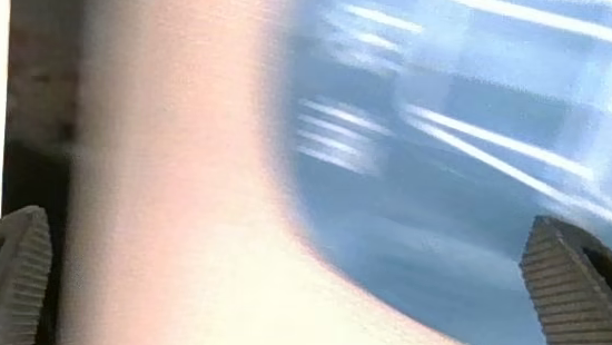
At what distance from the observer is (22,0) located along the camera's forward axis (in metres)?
0.156

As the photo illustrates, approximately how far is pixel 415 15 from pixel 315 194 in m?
0.038

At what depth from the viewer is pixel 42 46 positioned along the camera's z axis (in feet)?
0.522

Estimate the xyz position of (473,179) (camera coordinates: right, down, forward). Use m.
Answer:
(0.028, 0.002, 0.128)

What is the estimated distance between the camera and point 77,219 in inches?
6.78

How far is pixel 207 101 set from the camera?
14.8cm

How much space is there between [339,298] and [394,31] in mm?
53

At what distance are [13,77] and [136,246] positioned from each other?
0.157 feet

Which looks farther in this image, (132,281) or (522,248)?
(132,281)

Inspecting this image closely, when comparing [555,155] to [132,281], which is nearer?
[555,155]

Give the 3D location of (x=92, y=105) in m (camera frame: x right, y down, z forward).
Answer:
(-0.049, -0.015, 0.163)

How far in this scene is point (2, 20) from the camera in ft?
0.519

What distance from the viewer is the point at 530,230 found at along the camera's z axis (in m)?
0.127

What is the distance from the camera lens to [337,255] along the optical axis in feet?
0.471

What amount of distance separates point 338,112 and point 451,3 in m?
0.027

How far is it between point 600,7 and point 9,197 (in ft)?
0.452

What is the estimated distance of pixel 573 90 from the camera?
11.8cm

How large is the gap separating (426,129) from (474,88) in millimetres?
11

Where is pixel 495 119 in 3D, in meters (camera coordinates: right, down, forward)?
(0.030, -0.008, 0.124)

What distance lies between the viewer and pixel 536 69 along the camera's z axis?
0.120 m
